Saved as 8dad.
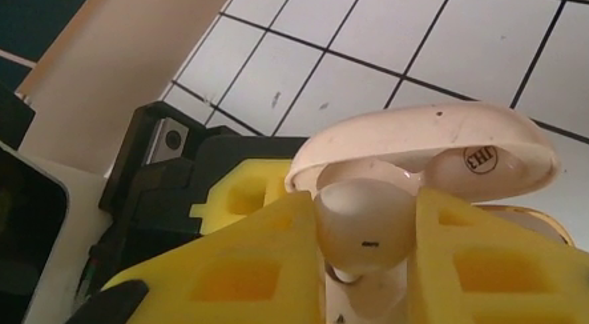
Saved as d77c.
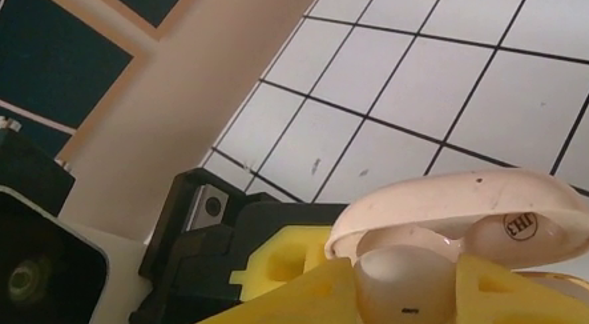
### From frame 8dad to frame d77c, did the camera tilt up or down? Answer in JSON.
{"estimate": "up"}

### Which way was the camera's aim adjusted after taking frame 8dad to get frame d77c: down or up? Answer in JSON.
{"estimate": "up"}

